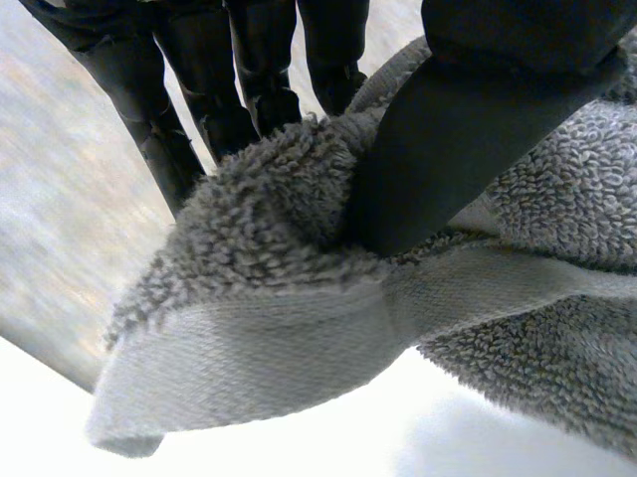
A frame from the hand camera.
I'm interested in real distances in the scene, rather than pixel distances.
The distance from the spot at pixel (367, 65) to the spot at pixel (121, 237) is 46 cm.
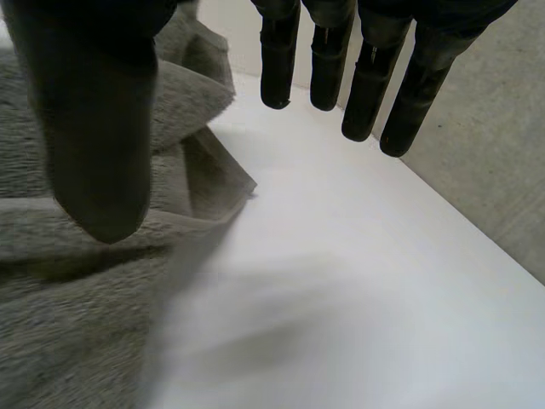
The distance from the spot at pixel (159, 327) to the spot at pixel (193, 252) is 8 cm.
